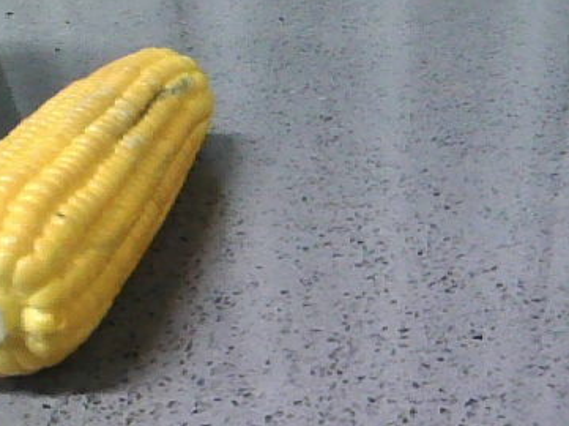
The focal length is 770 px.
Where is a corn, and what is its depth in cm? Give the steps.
Pixel: (57, 213)
Edges: (0, 140), (131, 272)
Apparent size = √((131 − 0)² + (272 − 140)²) = 186 px
Real size ≈ 4.8 cm
Distance from the camera = focal length × real size / apparent size = 770 × 4.8 / 186 = 19.9 cm
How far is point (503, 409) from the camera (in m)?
0.190
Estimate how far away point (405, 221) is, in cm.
26.3
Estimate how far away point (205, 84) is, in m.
0.288
